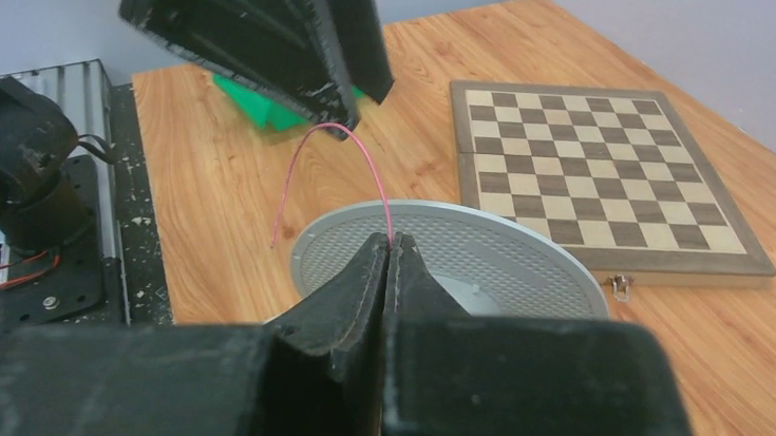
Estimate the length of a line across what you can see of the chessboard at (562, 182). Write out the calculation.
Real size ≈ 28.7 cm
Edges: (460, 177), (727, 192)
Size in pixels = sqrt((727 - 460)^2 + (192 - 177)^2) = 267 px
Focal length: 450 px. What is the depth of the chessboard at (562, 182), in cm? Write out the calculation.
Distance = focal length * real size / size in pixels = 450 * 28.7 / 267 = 48.4 cm
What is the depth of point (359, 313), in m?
0.084
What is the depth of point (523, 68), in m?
0.667
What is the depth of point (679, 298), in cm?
41.7
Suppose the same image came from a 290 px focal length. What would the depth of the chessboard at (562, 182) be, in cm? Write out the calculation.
Distance = focal length * real size / size in pixels = 290 * 28.7 / 267 = 31.2 cm
